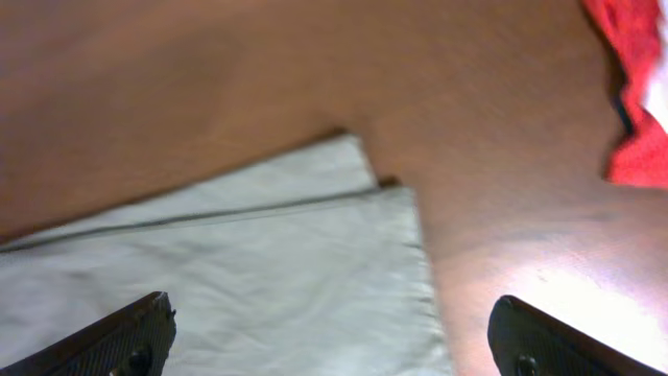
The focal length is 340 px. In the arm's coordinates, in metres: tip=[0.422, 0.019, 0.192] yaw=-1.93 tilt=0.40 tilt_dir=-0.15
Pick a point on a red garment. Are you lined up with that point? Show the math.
Red garment: at (627, 17)
Going straight down, the gripper lands at: (352, 218)
Error right in the picture: about 0.211 m
Error up in the picture: about 0.160 m
Picture right, in the arm's axes = (cos(yaw), sin(yaw)) = (cos(-1.93), sin(-1.93)) = (-0.352, -0.936)
Picture up, in the arm's axes = (-sin(yaw), cos(yaw)) = (0.936, -0.352)
Move = error right * picture right + error up * picture up = 0.211 * (-0.352, -0.936) + 0.160 * (0.936, -0.352) = (0.075, -0.254) m
Goal = tip + move = (0.422, 0.019) + (0.075, -0.254) = (0.497, -0.235) m
Length of the move = sqrt(0.075^2 + (-0.254)^2) = 0.265 m
Lined up (within 0.02 m)? 0.265 >= 0.02, so no
